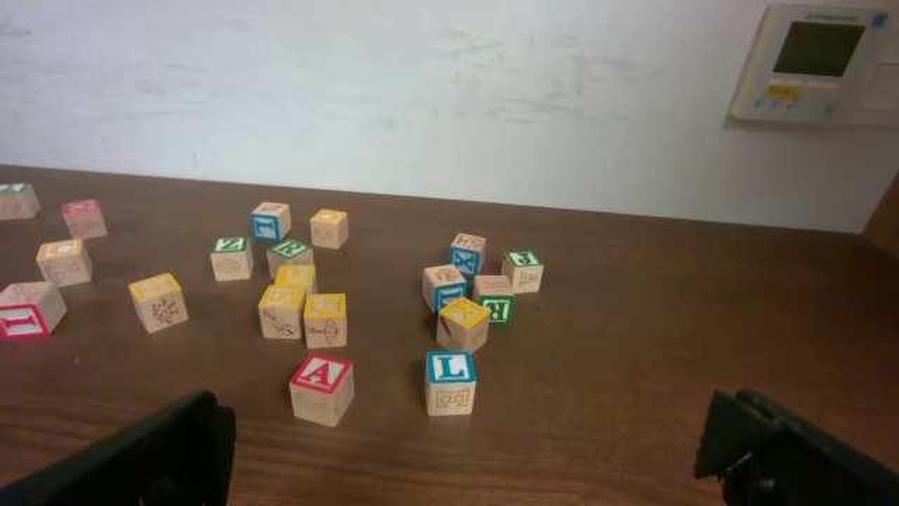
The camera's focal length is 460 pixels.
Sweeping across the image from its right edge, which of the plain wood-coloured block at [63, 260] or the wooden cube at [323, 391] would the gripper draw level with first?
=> the wooden cube
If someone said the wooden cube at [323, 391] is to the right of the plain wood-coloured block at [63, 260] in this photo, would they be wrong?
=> no
